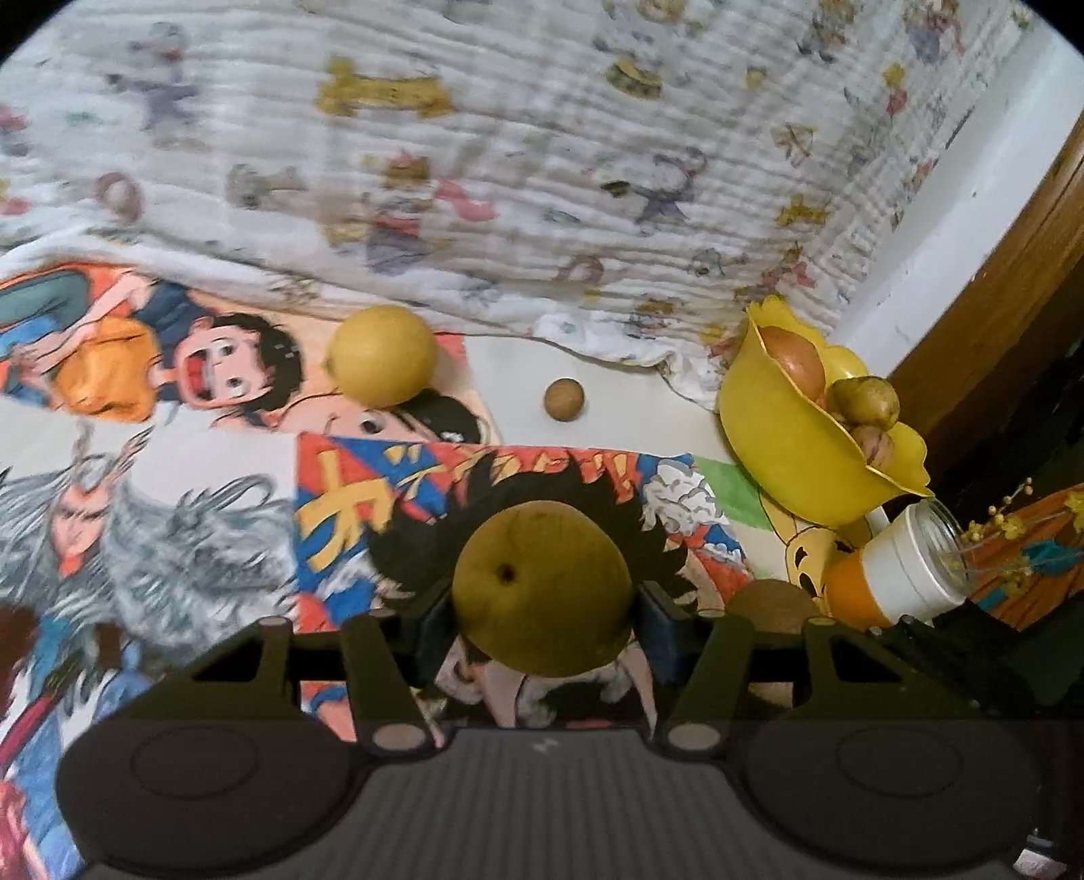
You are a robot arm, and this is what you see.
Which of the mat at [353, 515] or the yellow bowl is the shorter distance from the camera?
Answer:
The mat.
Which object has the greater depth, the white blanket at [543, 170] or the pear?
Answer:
The white blanket.
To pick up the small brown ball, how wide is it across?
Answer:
Approx. 3 cm.
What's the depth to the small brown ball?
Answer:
Approx. 32 cm.
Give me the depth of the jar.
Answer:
Approx. 27 cm.
